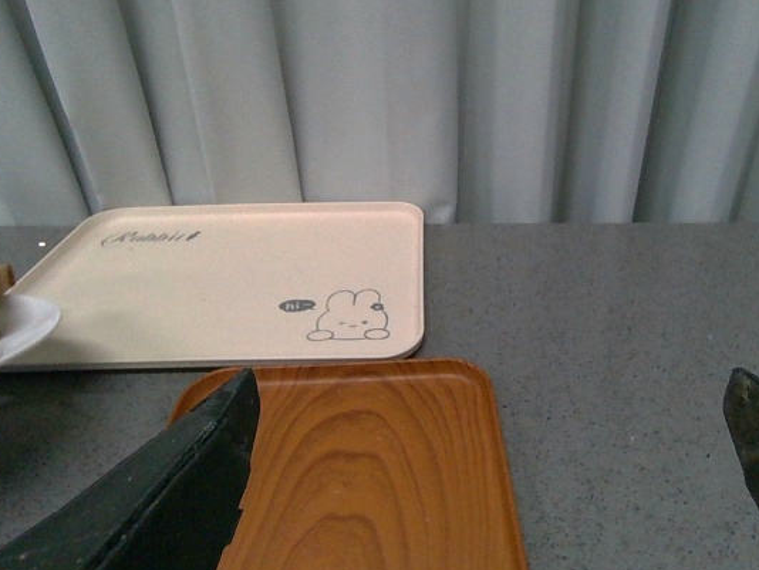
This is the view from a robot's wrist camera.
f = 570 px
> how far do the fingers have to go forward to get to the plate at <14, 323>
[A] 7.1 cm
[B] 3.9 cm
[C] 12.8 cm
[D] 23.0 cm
D
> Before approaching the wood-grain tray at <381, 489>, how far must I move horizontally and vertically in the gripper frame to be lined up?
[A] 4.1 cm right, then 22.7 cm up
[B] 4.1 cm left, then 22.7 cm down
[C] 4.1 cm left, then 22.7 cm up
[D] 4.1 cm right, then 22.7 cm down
B
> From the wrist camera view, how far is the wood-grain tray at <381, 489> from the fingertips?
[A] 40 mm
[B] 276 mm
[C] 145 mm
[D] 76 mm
B
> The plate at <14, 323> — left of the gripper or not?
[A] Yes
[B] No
A
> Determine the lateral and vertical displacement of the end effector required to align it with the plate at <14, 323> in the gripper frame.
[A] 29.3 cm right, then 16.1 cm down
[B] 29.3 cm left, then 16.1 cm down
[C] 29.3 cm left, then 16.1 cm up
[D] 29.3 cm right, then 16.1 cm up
B
